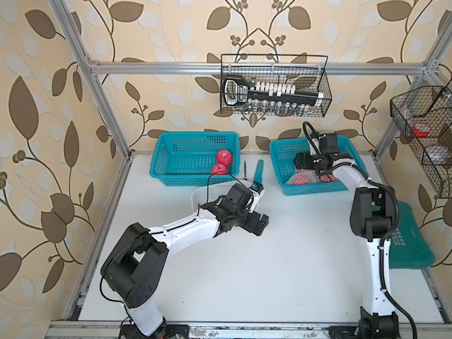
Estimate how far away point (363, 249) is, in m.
0.672
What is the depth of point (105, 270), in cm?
48.9
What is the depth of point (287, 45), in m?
0.890
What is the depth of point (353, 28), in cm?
84.9
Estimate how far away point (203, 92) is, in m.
1.024
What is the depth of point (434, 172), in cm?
66.5
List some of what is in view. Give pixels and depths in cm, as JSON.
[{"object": "back black wire basket", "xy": [266, 86], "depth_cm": 82.8}, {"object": "red tape roll", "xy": [421, 130], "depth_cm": 82.3}, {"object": "black white tool set", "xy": [238, 90], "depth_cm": 85.1}, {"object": "teal knife sheath", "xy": [260, 169], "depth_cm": 117.2}]
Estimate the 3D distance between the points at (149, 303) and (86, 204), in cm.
56.6
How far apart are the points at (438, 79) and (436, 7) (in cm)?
21.4
